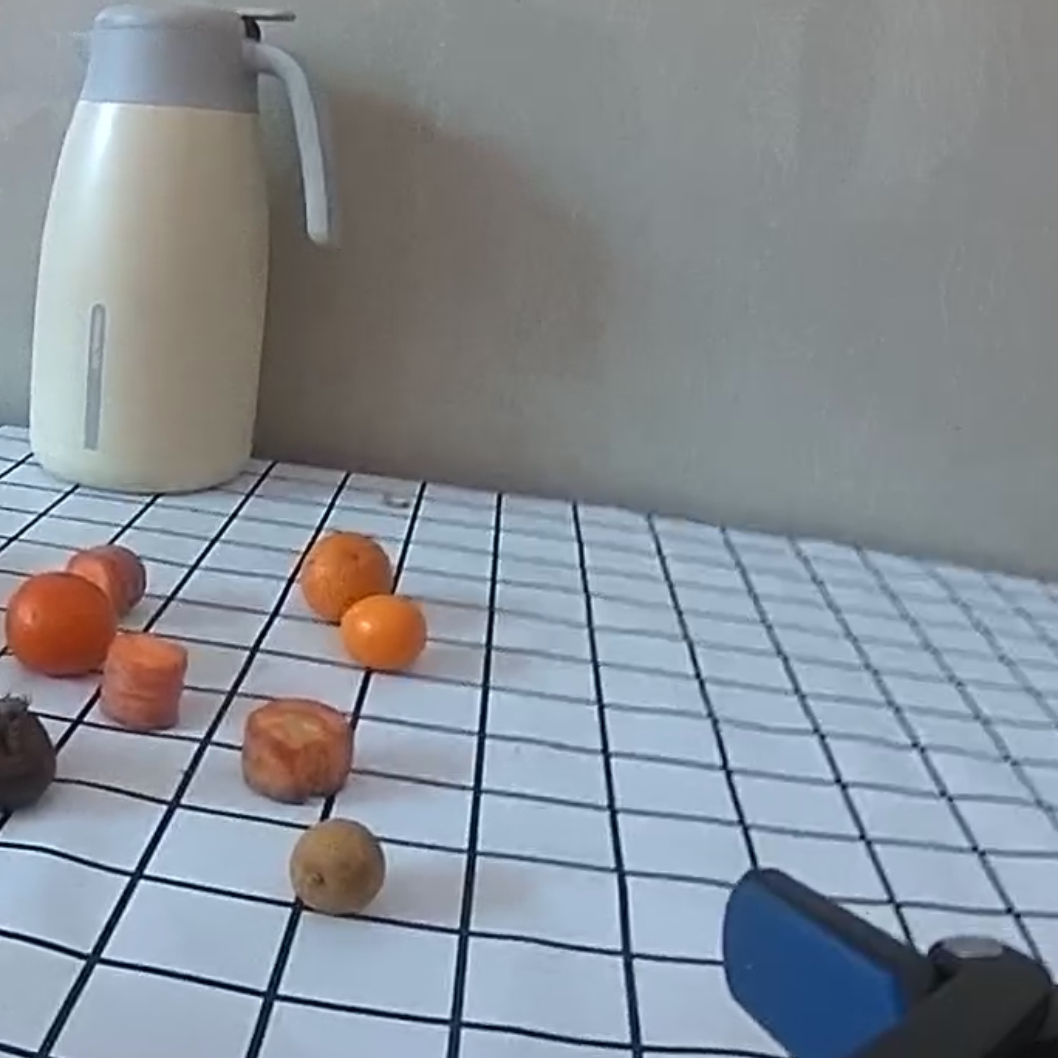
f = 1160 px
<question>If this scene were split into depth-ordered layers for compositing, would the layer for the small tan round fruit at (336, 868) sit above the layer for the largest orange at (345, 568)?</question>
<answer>Yes</answer>
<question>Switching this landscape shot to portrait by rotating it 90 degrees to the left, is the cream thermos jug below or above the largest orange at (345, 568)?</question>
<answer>Below</answer>
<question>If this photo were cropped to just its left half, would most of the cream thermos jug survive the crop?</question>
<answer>Yes</answer>
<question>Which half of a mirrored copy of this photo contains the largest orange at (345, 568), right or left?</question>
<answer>Right</answer>
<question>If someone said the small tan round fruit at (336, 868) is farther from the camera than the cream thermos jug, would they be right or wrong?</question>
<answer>Wrong</answer>
